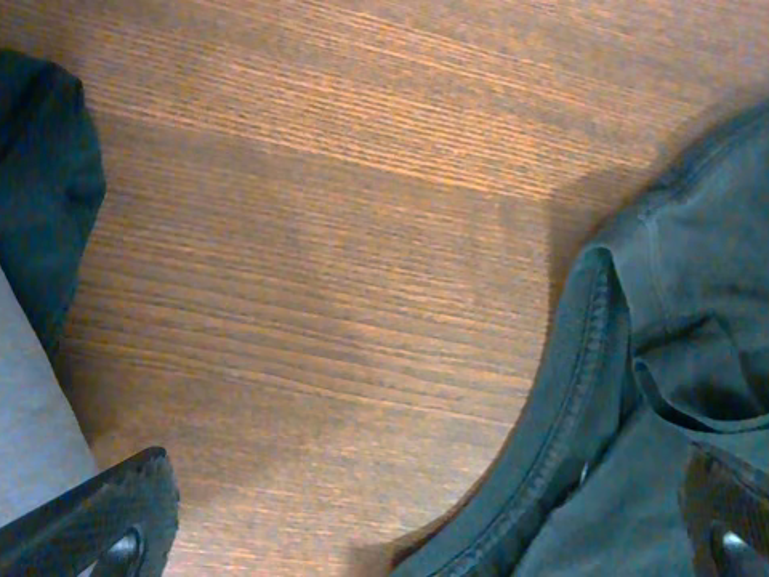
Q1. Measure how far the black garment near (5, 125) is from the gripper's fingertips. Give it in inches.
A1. About 7.1 inches straight-line.

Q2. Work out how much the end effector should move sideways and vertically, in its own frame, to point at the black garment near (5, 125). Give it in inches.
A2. It's 5.5 inches to the left and 1.8 inches up in the gripper's frame.

